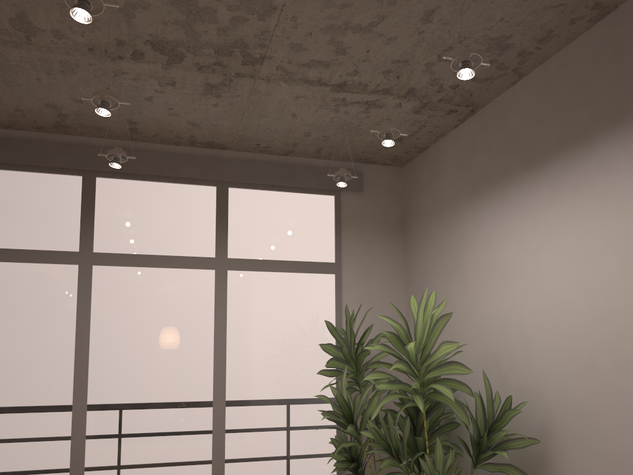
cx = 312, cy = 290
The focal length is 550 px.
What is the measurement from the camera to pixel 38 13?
2.68 metres

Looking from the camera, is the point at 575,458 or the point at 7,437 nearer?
the point at 575,458

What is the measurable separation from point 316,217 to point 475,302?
159 cm

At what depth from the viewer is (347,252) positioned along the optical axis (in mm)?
4729

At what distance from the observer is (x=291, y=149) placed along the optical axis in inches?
178

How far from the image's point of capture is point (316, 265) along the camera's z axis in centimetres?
463

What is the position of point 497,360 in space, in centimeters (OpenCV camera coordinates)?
(119, 45, 351)

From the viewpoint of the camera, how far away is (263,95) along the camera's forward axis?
355 centimetres

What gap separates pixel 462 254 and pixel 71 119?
2.97m

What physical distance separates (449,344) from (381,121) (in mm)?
1865

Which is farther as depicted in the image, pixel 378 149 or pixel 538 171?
pixel 378 149

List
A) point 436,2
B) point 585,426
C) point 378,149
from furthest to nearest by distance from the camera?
1. point 378,149
2. point 585,426
3. point 436,2

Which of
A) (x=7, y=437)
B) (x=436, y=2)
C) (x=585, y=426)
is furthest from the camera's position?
(x=7, y=437)

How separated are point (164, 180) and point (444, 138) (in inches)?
87.8

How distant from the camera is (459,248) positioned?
3987 millimetres

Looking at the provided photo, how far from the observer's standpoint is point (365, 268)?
476cm

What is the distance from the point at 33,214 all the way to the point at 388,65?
109 inches

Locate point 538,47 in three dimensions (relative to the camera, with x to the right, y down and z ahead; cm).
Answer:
(124, -133, 299)

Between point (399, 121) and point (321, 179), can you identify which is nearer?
point (399, 121)

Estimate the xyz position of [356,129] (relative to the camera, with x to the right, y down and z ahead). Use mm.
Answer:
(331, -1212, 4109)

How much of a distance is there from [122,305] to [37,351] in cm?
67

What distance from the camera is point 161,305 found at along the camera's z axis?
425cm

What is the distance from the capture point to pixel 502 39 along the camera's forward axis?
2.92m
